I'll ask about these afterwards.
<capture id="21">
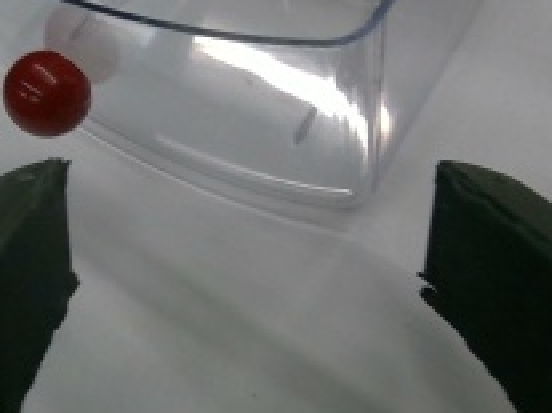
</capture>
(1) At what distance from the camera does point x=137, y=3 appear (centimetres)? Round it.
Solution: Around 17 cm
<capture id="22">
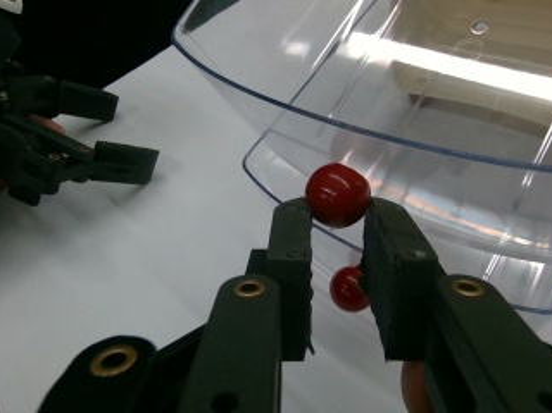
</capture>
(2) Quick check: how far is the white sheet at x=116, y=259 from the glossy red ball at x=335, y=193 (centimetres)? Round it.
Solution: Around 17 cm
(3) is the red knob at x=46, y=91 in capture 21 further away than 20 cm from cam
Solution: No
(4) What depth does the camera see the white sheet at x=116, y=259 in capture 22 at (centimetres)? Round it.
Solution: Around 22 cm
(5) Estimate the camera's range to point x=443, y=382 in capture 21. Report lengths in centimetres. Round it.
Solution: Around 11 cm
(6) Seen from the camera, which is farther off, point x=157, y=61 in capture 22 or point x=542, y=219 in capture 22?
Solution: Point x=157, y=61 in capture 22
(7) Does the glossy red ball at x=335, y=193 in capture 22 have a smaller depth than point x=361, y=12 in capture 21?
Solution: Yes
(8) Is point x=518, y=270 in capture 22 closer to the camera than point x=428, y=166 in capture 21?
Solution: No
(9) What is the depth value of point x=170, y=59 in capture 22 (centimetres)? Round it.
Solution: Around 37 cm
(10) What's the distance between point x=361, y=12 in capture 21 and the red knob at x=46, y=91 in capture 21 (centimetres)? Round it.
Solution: Around 9 cm
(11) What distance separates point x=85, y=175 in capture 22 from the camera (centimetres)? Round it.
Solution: Around 23 cm
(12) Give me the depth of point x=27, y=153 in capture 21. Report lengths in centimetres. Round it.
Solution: Around 15 cm
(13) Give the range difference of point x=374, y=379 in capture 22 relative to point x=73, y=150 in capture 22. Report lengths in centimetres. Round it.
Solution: Around -7 cm
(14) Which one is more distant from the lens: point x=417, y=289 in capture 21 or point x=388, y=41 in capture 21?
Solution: Point x=388, y=41 in capture 21
